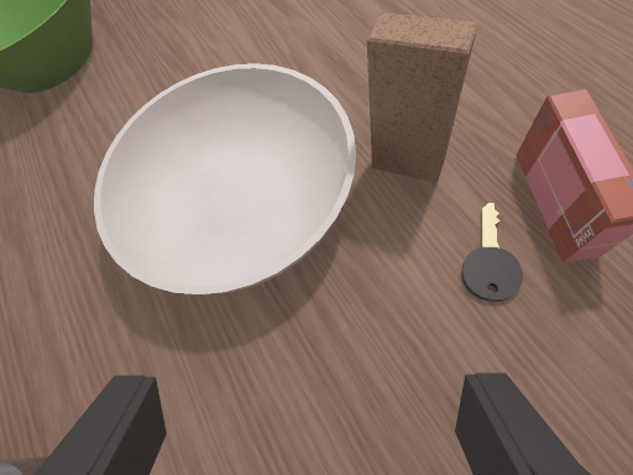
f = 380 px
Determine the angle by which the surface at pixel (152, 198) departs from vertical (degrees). 53°
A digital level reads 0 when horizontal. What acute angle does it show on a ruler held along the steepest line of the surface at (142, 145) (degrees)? 60°
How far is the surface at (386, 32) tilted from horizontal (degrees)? 1°
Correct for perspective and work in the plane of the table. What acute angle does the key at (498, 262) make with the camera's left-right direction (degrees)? 71°
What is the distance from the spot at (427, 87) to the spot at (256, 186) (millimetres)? 91 mm
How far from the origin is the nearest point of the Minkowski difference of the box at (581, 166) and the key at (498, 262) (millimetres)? 16 mm
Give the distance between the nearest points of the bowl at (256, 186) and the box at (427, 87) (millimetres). 7 mm
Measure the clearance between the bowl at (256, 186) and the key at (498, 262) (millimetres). 54 mm
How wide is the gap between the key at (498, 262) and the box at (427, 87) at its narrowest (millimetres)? 23 mm
